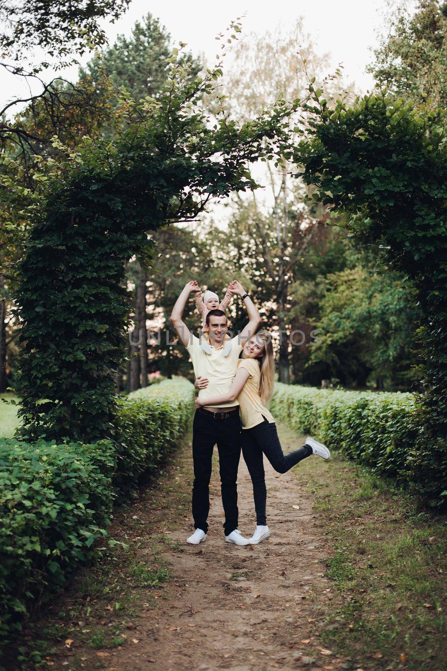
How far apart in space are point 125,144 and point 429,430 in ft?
15.3

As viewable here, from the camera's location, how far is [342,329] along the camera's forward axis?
31.6 meters

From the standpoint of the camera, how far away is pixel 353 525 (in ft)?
21.1

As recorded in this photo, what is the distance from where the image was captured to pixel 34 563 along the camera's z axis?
3.83 metres

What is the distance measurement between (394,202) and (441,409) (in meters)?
2.29

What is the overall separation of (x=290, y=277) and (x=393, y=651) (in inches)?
1437

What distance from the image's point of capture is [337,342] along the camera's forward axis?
34.2 meters

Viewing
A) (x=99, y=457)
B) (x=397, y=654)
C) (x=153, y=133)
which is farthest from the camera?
(x=153, y=133)

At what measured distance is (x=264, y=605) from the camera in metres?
4.41

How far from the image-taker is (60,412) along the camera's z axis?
612 centimetres

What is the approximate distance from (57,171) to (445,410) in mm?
5707

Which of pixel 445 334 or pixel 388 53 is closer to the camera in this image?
pixel 445 334

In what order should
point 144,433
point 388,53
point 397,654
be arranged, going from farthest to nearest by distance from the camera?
point 388,53
point 144,433
point 397,654

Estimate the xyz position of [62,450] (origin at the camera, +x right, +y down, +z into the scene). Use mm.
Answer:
(-1406, 1003, 4895)

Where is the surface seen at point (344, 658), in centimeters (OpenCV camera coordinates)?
(77, 204, 355)

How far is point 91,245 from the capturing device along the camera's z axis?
647cm

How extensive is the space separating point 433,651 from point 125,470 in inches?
176

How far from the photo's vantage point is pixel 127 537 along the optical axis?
19.3 ft

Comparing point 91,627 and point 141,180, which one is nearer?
point 91,627

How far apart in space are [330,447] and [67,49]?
9220mm

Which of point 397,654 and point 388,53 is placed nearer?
point 397,654

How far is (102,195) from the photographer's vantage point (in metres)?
6.37

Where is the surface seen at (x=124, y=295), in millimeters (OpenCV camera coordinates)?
(-1184, -474, 6723)
